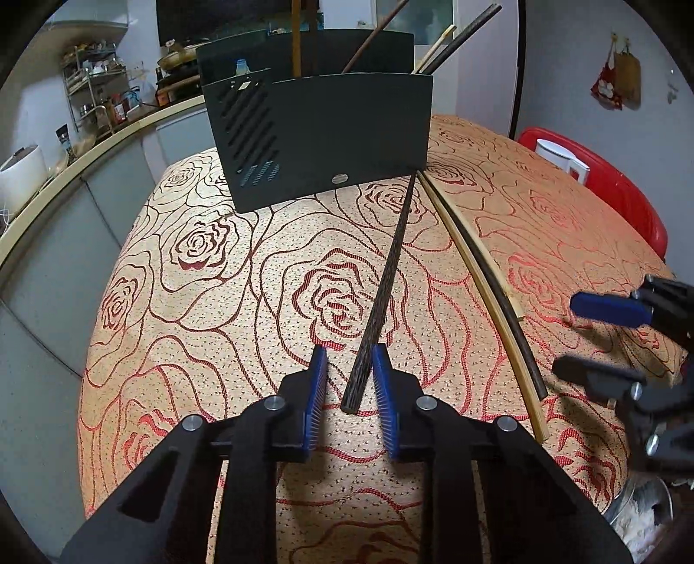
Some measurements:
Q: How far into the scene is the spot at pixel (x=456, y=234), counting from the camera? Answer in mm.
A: ~188 mm
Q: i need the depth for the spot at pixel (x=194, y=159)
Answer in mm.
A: ~389 mm
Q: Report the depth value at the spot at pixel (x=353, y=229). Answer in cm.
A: ~20.3 cm
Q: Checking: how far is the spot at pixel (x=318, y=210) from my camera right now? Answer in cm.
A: ~22.4 cm
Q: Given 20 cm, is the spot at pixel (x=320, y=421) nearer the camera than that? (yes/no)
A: Yes
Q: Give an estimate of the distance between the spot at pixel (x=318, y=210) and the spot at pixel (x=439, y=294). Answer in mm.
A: ~127 mm
